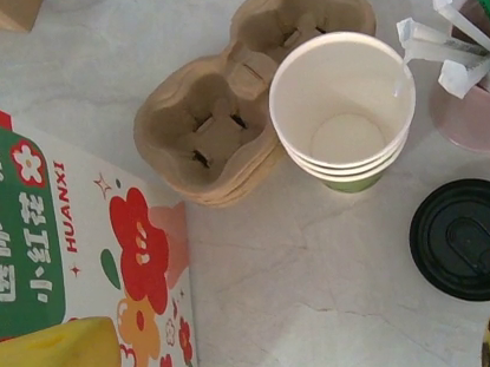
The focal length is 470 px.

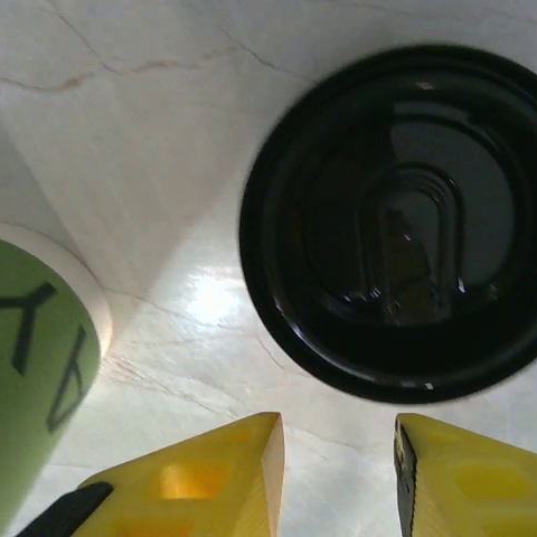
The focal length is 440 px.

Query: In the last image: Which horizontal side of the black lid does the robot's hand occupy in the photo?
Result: left
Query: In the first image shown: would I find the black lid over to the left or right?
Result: right
